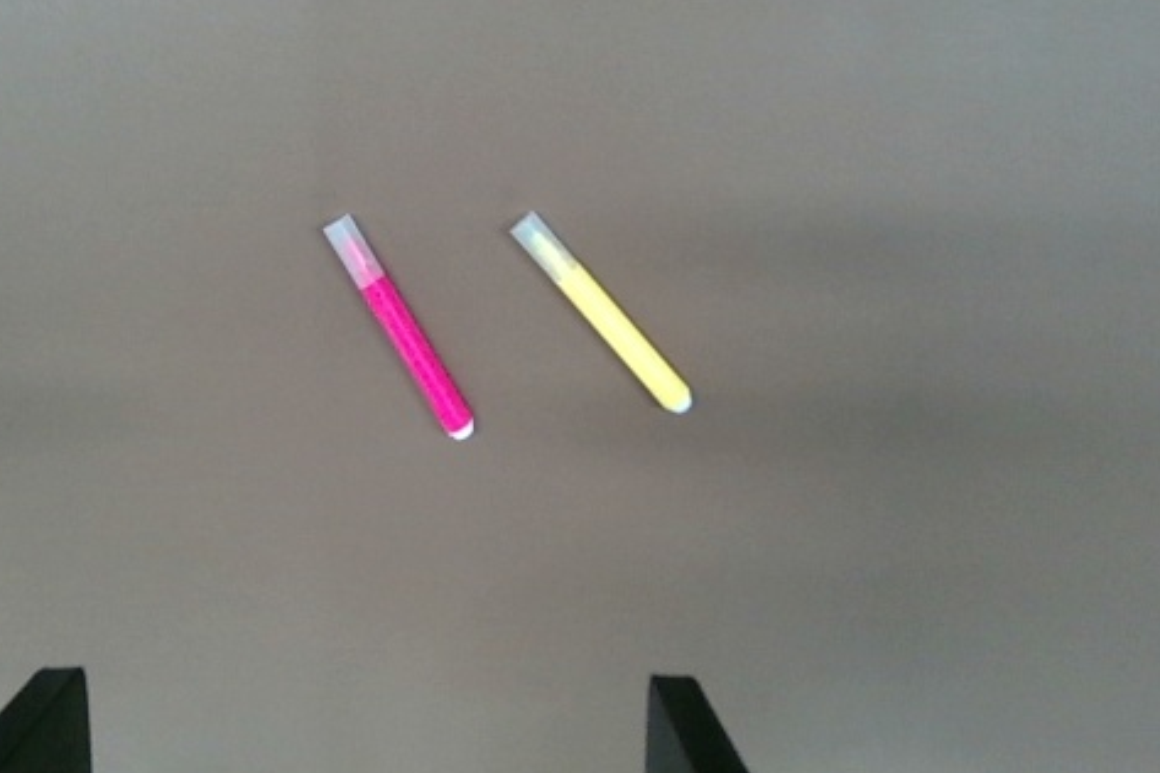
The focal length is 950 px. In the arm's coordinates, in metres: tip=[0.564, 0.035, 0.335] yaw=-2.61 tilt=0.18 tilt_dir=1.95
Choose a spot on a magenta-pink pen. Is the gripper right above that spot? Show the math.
Magenta-pink pen: at (381, 298)
Spot straight below the gripper: (428, 276)
Offset right in the image ≈ -0.024 m
Offset up in the image ≈ -0.009 m
Image right, in the arm's axes = (cos(yaw), sin(yaw)) = (cos(-2.61), sin(-2.61)) = (-0.862, -0.507)
Image up, in the arm's axes = (-sin(yaw), cos(yaw)) = (0.507, -0.862)
Move = offset right · image right + offset up · image up = -0.024 · (-0.862, -0.507) + (-0.009) · (0.507, -0.862) = (0.016, 0.020) m
New position = tip + move = (0.564, 0.035) + (0.016, 0.020) = (0.580, 0.055) m
Length of the move = √(0.016² + 0.020²) = 0.026 m
Lined up (within 0.02 m)? 0.026 ≥ 0.02, so no
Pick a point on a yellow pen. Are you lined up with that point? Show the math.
Yellow pen: at (528, 231)
Spot straight below the gripper: (428, 276)
Offset right in the image ≈ 0.050 m
Offset up in the image ≈ 0.023 m
Image right, in the arm's axes = (cos(yaw), sin(yaw)) = (cos(-2.61), sin(-2.61)) = (-0.862, -0.507)
Image up, in the arm's axes = (-sin(yaw), cos(yaw)) = (0.507, -0.862)
Move = offset right · image right + offset up · image up = 0.050 · (-0.862, -0.507) + 0.023 · (0.507, -0.862) = (-0.031, -0.045) m
New position = tip + move = (0.564, 0.035) + (-0.031, -0.045) = (0.533, -0.010) m
Length of the move = √((-0.031)² + (-0.045)²) = 0.055 m
Lined up (within 0.02 m)? 0.055 ≥ 0.02, so no
